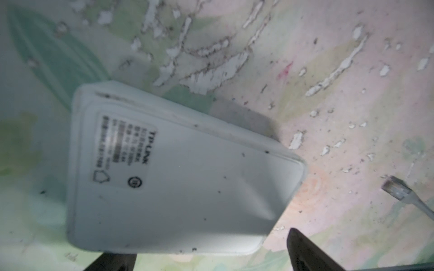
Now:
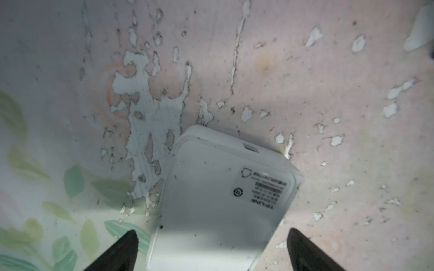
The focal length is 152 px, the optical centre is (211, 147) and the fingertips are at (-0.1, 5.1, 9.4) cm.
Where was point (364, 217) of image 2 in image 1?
[348, 164]
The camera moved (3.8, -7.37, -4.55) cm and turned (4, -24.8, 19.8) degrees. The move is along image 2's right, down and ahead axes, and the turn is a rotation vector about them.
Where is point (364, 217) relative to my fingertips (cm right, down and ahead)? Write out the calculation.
Same point in image 1: (348, 164)
Lens distortion: small
Corrected for the turn = (348, 164) rotated by (-4, 24.8, -19.8) degrees = (561, 87)
Shift in x = 561 − 364 = 197 px
Pixels from centre = 561 − 211 = 350 px
Depth = (focal length × move right − pixels from centre × move ahead) / shift = (152 × 3.8 − 350 × (-4.55)) / 197 = (577.6 − (-1592.5)) / 197 = 2170.1 / 197 = 11.0 cm
Right of the camera ≈ 11.1 cm
Down from the camera ≈ 4.6 cm
From the fingertips = (right, down, depth) − fingertips = (11.1, 4.6, 11.0) − (-0.1, 5.1, 9.4) = (11.2, -0.5, 1.6) cm
Between the fingers? no
